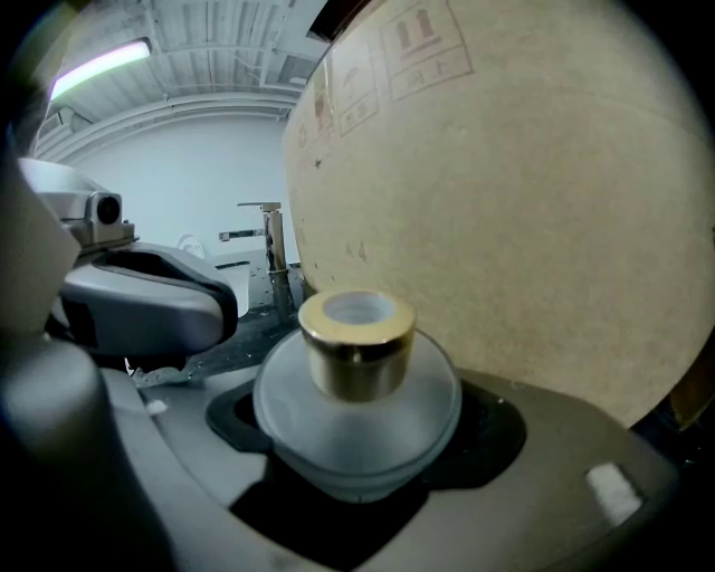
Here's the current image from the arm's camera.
How far away does the spot at pixel (400, 221) sit from the point where this was shot (cm)? Number only.

10.3

Compared to the spot at pixel (268, 225), how much farther from the lens is the spot at pixel (217, 208) (cm)? Number only.

129.6

Could you tell me how far apart the spot at pixel (389, 213) and the faucet near (272, 249) really are (cm)? Number only.

35.5

distance the spot at pixel (372, 276) and the spot at pixel (217, 208)
Report lengths in cm. Number only.

252.6

Is it the spot at pixel (372, 276) or the faucet near (272, 249) that's farther from the camera?

faucet near (272, 249)

Is the spot at pixel (379, 223) farther from the camera than the spot at pixel (259, 168), or is it the other way around?

spot at pixel (259, 168)

Estimate the real-world distance between the spot at pixel (268, 225) and the spot at pixel (400, 221). Report lengths in cm. Number only.

35.9

